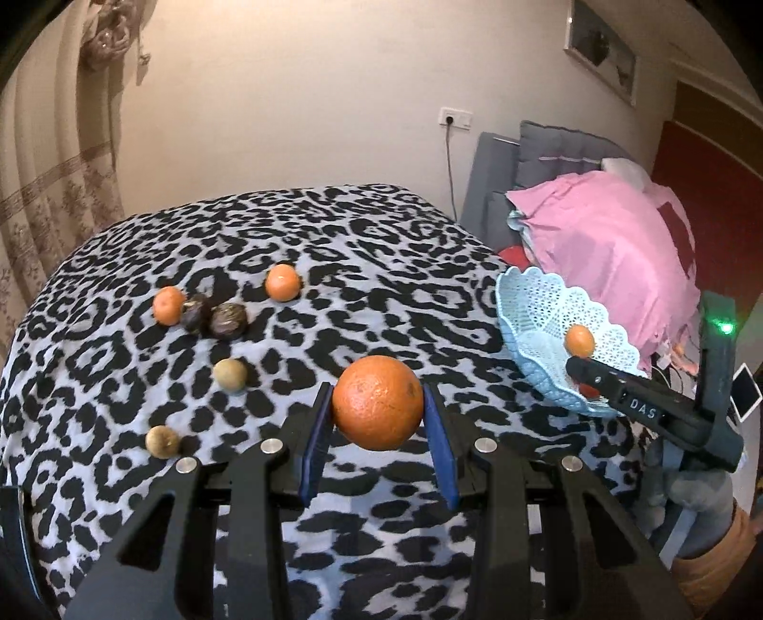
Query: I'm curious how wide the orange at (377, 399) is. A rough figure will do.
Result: 3 cm
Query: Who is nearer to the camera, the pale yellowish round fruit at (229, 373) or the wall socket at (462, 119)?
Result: the pale yellowish round fruit
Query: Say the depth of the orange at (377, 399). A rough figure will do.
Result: 10 cm
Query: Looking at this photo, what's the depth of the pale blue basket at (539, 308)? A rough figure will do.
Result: 34 cm
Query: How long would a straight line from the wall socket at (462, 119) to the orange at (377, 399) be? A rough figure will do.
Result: 150 cm
